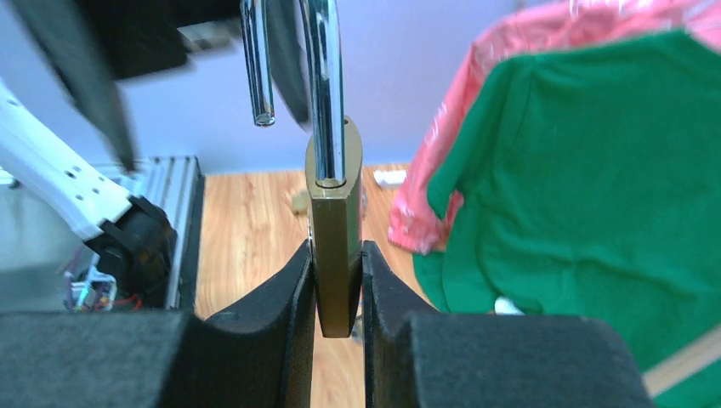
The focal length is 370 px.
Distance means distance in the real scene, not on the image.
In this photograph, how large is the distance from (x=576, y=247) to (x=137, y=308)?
1.983 ft

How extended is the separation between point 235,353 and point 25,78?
800 millimetres

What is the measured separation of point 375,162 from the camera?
34.72 inches

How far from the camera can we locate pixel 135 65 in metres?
0.152

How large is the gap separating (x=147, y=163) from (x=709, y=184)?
878 millimetres

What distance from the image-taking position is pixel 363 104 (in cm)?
77.1

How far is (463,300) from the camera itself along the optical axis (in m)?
0.570

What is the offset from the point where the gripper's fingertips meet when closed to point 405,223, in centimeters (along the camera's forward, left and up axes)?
(46.6, -8.6, -1.6)

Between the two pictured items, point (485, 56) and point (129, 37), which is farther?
point (485, 56)

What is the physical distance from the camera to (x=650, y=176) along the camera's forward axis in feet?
1.309

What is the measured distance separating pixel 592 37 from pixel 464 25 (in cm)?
35.6

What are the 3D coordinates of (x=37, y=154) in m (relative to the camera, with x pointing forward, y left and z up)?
(0.376, 0.332, 0.049)

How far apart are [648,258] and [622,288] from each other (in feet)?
0.183

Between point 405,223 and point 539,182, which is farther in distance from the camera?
point 405,223

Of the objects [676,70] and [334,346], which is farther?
[334,346]

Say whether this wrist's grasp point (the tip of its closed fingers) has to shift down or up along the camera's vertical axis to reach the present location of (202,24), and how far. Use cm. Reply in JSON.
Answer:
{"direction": "up", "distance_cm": 9.3}

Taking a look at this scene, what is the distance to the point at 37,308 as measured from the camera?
0.500 meters

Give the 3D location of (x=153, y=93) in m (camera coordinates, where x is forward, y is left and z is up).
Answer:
(0.666, 0.374, 0.198)

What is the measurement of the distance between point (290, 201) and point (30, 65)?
47.4 centimetres

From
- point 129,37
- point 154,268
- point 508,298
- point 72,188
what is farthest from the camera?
point 508,298

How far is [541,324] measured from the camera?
0.033 m

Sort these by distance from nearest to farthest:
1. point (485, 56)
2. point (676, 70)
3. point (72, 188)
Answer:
1. point (676, 70)
2. point (72, 188)
3. point (485, 56)

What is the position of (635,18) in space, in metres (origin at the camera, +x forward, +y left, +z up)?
(0.363, -0.279, 0.184)

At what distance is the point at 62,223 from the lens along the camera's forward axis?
0.611m

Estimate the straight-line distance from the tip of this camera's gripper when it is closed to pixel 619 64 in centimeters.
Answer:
35.6

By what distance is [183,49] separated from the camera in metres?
0.152

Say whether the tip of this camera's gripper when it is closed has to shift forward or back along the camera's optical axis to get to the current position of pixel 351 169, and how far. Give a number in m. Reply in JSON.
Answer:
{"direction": "back", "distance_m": 0.053}
